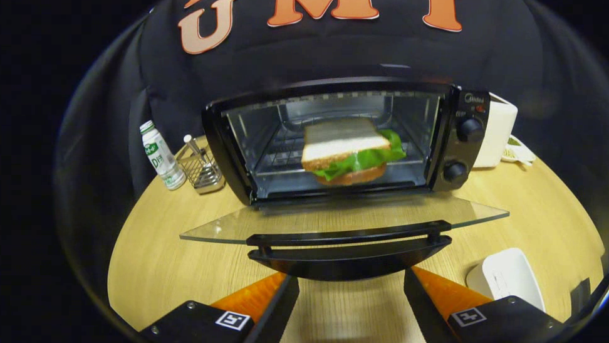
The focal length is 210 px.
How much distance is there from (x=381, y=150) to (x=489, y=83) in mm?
748

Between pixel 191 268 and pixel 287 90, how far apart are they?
294 millimetres

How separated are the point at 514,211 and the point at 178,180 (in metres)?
0.671

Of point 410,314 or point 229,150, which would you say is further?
point 229,150

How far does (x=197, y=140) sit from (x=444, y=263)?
76.1 centimetres

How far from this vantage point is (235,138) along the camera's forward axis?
0.241 meters

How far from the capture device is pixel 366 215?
0.266 meters

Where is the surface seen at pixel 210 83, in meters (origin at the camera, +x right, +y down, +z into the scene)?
(-0.378, -0.385, 0.657)

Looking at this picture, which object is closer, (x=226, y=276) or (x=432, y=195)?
(x=226, y=276)

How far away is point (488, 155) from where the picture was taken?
27.0 centimetres

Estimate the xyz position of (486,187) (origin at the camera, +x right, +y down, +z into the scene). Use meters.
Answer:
(0.313, 0.026, 0.254)

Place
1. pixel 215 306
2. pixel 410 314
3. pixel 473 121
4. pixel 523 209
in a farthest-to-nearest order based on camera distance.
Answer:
pixel 523 209
pixel 473 121
pixel 410 314
pixel 215 306

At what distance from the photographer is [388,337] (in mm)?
126

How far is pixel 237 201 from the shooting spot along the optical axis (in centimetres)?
33.8

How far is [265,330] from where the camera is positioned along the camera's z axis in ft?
0.226

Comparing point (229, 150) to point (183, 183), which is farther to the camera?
point (183, 183)

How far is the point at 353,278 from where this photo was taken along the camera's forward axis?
101mm

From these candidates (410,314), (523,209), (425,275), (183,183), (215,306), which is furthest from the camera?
(183,183)

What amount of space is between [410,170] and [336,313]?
24.2cm

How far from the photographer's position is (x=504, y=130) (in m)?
0.225

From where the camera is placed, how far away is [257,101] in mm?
195

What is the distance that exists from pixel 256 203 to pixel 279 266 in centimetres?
18.4

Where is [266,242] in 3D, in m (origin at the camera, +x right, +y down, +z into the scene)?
(-0.025, 0.049, 0.117)
